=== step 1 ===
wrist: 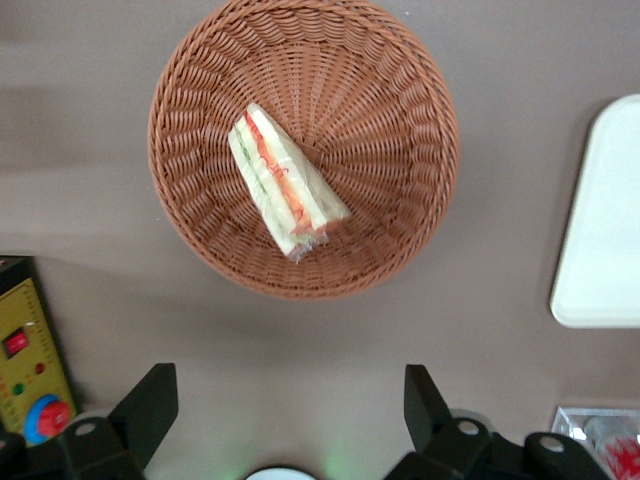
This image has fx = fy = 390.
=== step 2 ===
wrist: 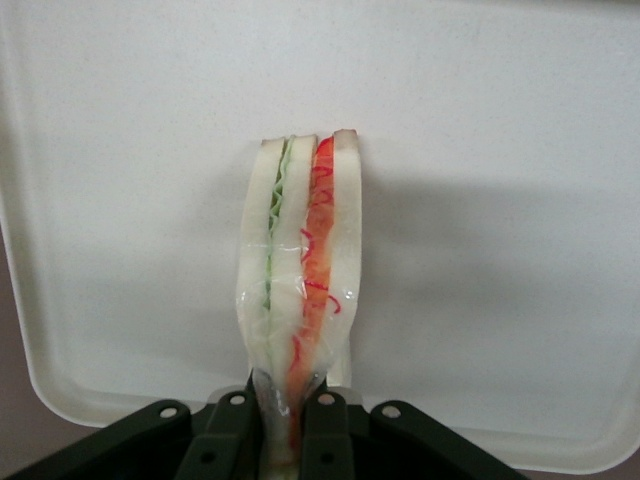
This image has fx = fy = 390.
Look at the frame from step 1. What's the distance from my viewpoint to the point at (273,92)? About 38.1 centimeters.
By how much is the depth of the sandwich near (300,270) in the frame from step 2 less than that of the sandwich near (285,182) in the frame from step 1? 20.1 centimeters.
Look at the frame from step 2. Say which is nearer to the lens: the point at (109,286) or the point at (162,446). The point at (162,446).
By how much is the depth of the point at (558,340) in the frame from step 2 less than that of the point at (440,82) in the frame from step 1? 10.2 centimeters.
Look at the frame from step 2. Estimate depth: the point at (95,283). About 22.7 centimeters.
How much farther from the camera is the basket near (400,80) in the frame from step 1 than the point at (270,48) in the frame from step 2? 17.4 centimeters.
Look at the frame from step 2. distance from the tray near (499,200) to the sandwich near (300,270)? About 12.7 centimeters.
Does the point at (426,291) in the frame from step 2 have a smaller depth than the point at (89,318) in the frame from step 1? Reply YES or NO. YES.
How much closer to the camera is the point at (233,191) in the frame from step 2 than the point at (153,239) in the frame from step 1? 26.1 centimeters.
